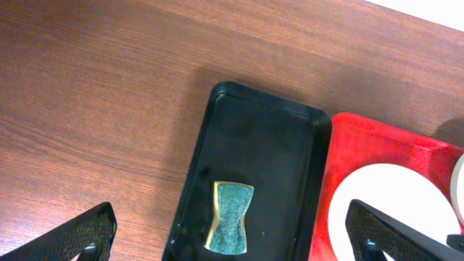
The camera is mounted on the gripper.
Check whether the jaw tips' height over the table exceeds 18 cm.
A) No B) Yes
B
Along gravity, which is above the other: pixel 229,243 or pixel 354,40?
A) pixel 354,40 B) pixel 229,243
B
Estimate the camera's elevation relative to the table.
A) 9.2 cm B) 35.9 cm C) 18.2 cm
B
